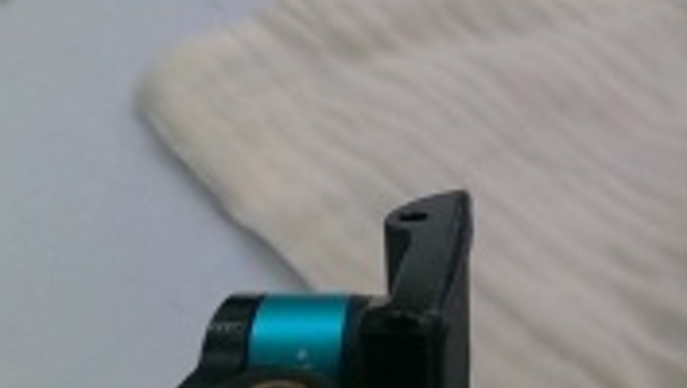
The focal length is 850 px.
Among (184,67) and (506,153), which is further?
(184,67)

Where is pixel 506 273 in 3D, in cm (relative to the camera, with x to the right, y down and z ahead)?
(3.5, 1.7, 17.8)

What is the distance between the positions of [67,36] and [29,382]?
10.0 cm

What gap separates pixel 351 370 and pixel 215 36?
0.547ft

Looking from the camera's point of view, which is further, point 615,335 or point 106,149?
point 106,149

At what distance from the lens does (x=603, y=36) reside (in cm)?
21.9

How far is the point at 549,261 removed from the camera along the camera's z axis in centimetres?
17.9

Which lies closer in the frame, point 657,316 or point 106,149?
point 657,316

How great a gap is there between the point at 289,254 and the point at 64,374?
0.162ft

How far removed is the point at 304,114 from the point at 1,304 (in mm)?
78

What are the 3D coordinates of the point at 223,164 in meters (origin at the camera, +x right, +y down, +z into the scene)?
(-0.027, -0.007, 0.206)

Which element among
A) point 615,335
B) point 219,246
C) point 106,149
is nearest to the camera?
point 615,335

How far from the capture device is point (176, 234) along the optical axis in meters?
0.20

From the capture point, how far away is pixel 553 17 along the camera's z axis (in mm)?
226

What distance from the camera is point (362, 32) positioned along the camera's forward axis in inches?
9.02

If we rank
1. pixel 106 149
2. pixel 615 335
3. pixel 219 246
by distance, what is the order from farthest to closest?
pixel 106 149
pixel 219 246
pixel 615 335

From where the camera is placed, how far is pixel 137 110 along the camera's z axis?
22.0cm

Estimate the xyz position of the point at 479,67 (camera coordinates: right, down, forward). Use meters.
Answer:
(0.036, -0.033, 0.217)

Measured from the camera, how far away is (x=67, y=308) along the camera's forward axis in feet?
0.61

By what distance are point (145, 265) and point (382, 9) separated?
0.10 m

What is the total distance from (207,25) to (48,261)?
78mm

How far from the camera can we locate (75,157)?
212mm

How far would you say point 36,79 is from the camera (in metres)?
0.23
